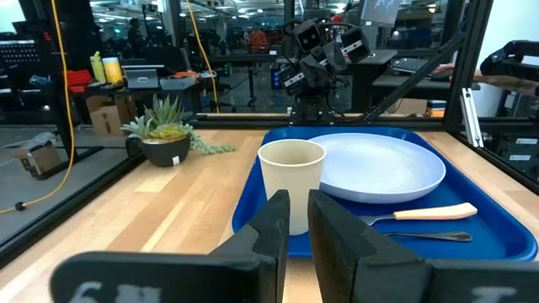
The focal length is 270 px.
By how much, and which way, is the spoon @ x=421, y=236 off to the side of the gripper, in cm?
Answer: right: 17.8
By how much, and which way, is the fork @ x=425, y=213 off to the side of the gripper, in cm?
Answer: right: 19.7
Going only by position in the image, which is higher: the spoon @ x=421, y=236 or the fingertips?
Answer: the fingertips
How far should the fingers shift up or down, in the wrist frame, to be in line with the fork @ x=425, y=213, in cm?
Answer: down: 14.4
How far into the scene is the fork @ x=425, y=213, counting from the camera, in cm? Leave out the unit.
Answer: 36.6
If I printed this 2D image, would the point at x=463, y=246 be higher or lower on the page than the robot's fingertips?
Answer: lower
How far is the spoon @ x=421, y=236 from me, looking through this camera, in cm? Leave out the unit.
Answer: 34.2
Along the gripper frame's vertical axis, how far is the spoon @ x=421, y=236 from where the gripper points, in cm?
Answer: down: 15.8
